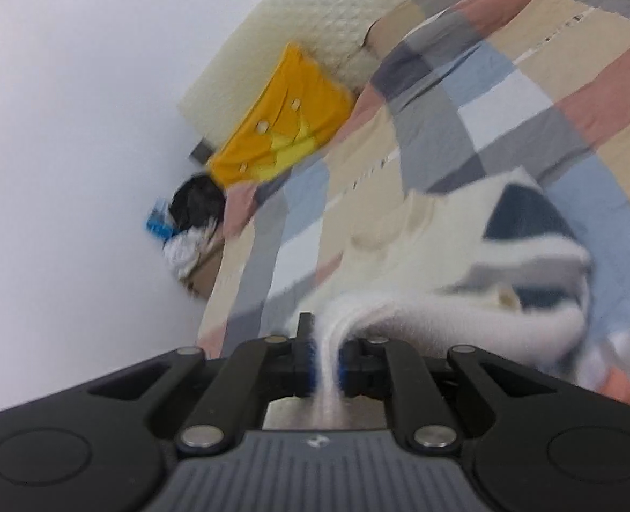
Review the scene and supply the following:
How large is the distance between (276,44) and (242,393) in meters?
1.432

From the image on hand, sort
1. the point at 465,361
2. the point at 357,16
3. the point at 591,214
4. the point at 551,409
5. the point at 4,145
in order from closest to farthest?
the point at 551,409, the point at 465,361, the point at 591,214, the point at 357,16, the point at 4,145

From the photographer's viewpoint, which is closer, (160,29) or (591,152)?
(591,152)

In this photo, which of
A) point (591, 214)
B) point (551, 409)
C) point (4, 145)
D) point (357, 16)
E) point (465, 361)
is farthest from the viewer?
point (4, 145)

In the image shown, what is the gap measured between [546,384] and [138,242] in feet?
6.072

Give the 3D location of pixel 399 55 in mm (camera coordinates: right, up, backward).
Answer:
(226, 533, -949)

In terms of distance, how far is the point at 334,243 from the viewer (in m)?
0.818

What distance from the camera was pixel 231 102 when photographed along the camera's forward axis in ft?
4.771

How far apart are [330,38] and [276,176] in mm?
519

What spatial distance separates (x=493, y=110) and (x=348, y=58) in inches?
29.91

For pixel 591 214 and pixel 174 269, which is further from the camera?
pixel 174 269

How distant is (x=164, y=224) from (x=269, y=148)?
0.724m

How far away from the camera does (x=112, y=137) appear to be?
1725 mm

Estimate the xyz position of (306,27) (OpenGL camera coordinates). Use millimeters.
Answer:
(-31, 784, -1210)

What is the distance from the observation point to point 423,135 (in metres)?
0.789

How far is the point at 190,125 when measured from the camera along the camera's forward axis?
5.115ft

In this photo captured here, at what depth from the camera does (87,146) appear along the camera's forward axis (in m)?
1.666

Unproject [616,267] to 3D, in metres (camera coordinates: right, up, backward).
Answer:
(0.296, -0.018, -0.310)

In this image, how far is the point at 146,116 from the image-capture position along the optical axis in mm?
1641

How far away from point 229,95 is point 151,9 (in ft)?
1.689

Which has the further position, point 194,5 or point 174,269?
point 174,269

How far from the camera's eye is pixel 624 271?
30.0 cm

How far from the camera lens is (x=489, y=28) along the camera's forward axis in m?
0.784
